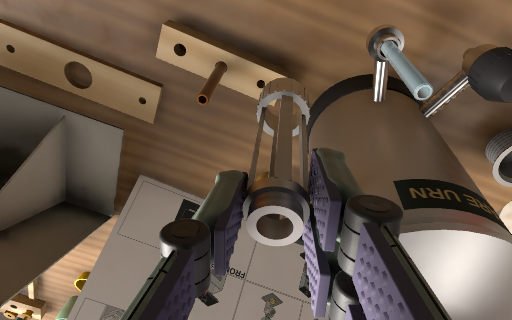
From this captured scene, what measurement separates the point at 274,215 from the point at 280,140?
3.4 centimetres

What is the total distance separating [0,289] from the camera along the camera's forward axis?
31.5cm

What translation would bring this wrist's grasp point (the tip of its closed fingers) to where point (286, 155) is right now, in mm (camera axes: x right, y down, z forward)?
(5, -23, 12)

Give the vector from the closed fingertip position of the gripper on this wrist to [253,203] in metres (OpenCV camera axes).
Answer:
(-0.009, -0.004, -0.004)

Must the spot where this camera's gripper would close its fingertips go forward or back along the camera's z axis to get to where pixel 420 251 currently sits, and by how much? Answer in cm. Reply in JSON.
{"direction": "forward", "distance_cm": 6.3}

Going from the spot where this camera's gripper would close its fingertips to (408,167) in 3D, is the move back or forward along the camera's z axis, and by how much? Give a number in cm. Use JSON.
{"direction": "forward", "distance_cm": 11.3}

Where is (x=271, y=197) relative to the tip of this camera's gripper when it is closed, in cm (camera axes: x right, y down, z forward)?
(-0.2, -0.7, -0.7)

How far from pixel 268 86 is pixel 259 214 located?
0.346 feet

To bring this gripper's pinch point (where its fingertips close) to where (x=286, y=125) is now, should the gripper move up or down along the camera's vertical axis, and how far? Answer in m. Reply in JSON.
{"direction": "up", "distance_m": 0.038}

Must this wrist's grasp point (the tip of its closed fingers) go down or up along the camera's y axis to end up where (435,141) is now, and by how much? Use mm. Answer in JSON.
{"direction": "up", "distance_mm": 37}

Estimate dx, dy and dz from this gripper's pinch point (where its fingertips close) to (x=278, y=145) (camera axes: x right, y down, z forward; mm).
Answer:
(2, -27, 17)

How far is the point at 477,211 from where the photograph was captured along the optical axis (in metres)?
0.208

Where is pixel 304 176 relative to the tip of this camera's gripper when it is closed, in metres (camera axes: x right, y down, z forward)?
(0.014, -0.013, 0.018)

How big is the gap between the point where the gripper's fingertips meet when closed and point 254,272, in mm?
408

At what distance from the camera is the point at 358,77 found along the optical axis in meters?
0.384

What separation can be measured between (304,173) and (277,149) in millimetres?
18

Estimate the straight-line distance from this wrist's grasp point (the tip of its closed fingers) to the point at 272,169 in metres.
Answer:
0.045

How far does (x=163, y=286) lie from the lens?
7.5 centimetres

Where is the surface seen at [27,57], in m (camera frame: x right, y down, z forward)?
(-0.288, -0.129, 0.409)

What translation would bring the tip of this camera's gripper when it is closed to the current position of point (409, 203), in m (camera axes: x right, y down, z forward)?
(0.092, 0.008, 0.083)
